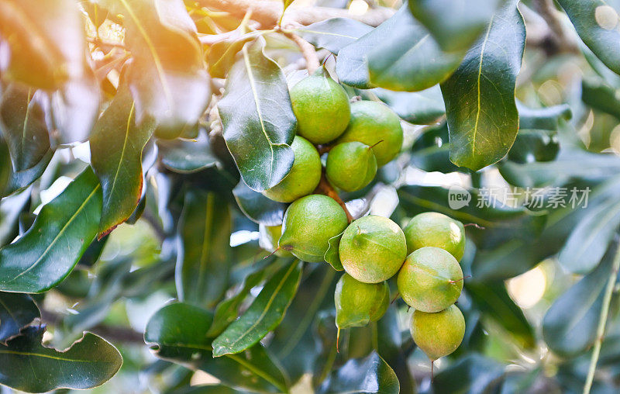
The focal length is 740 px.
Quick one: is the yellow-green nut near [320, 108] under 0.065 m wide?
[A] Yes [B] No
A
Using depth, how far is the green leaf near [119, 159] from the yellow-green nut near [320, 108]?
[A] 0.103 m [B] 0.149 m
A
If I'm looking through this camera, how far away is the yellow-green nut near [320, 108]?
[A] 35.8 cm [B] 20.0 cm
A
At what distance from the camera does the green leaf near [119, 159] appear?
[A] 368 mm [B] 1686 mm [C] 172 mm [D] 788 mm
A
